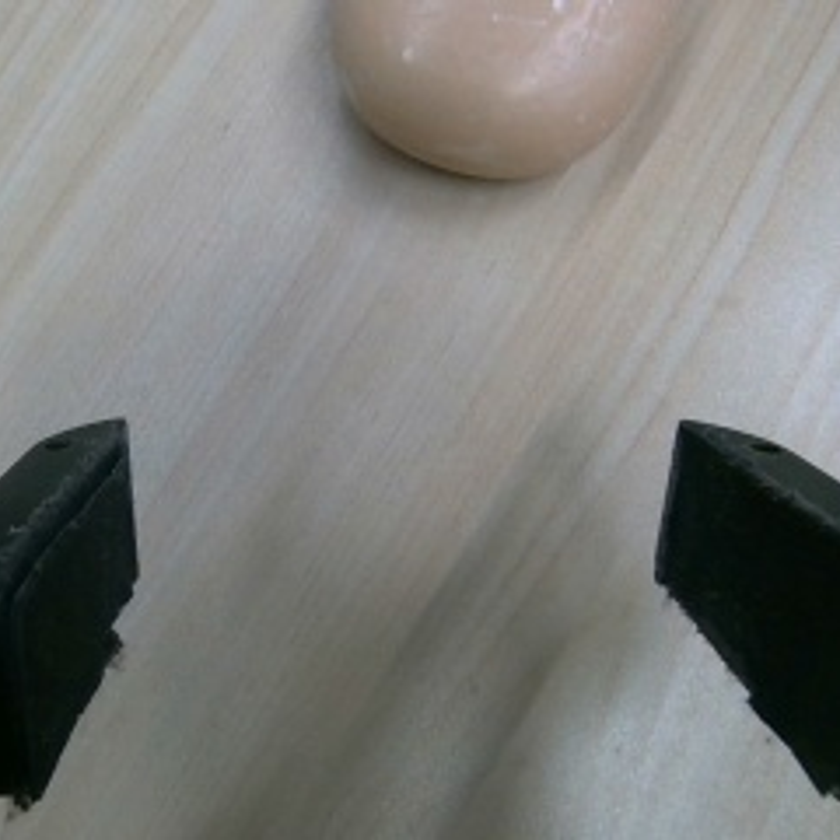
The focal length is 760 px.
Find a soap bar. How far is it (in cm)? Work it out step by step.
Position in the image: (502, 82)
Edges: (344, 91), (638, 91)
Size in the image = 638 - 344 = 294 px
Real size ~ 4.7 cm
Distance = focal length * real size / size in the image = 760 * 4.7 / 294 = 12.1 cm
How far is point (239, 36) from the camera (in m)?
0.146
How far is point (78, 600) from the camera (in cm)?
7.8
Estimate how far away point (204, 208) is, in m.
0.141
